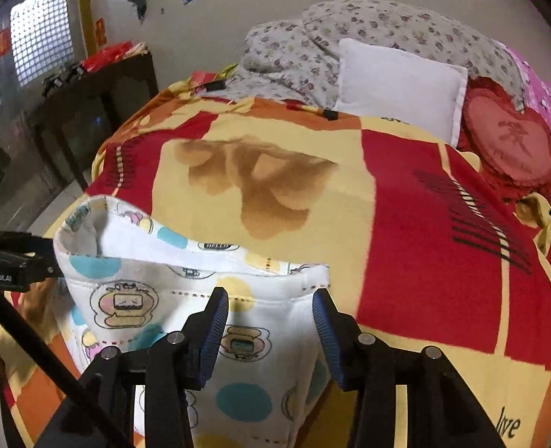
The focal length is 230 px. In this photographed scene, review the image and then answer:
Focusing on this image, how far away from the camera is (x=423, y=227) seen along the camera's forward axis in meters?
0.15

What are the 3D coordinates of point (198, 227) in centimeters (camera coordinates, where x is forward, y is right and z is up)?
(22.2, -7.6, -0.3)

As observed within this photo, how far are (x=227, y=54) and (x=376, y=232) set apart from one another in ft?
4.52

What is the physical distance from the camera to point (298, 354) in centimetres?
12.3

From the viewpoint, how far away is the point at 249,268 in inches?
6.32

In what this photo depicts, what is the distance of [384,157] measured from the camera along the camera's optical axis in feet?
0.92

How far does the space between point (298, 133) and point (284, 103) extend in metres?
0.13

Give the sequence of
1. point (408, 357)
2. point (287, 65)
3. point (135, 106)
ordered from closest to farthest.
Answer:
point (408, 357) → point (287, 65) → point (135, 106)

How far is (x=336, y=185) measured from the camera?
0.18 m

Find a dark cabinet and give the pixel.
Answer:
(84, 112)

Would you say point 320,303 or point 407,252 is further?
point 407,252

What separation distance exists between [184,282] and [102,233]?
0.12 meters

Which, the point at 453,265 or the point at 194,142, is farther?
the point at 194,142

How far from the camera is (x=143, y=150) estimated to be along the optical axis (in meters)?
0.28

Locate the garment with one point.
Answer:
(183, 313)

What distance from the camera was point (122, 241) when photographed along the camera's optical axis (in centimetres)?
18.1

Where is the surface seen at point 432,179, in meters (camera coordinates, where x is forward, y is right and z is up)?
(0.243, 0.199, 0.059)

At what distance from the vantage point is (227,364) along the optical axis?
0.388ft

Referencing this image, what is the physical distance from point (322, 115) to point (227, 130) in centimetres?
16.7
